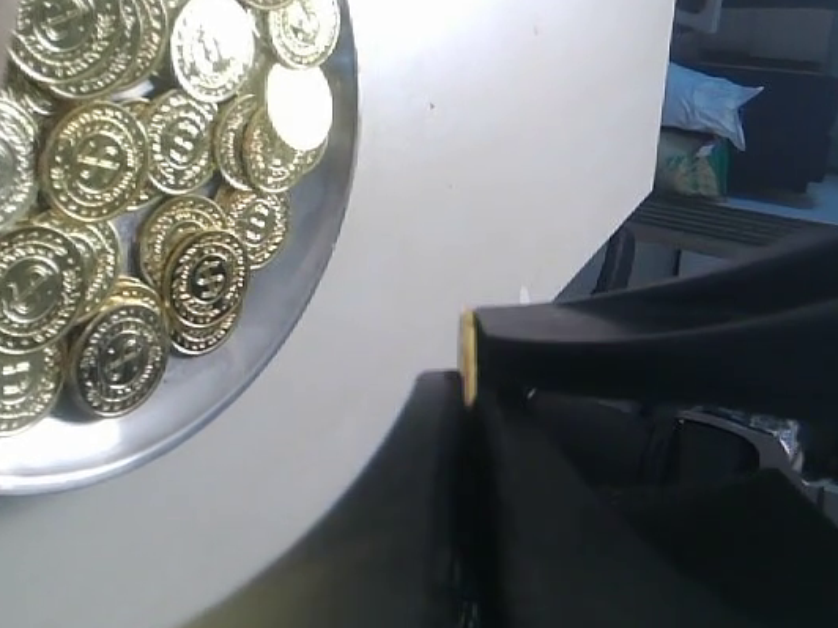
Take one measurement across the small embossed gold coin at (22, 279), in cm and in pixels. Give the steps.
Actual span ≈ 3.3 cm
Edges: (6, 231), (44, 344)
Span in pixels = √((44 − 6)² + (344 − 231)²) = 119 px
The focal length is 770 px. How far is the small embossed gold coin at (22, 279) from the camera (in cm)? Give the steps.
Depth = focal length × actual span / span in pixels = 770 × 3.3 / 119 = 21.4 cm
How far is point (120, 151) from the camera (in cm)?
22.4
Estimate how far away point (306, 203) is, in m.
0.30
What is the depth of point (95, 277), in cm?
22.4
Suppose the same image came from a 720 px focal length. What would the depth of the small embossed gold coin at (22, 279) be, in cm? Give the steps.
Depth = focal length × actual span / span in pixels = 720 × 3.3 / 119 = 20.0 cm
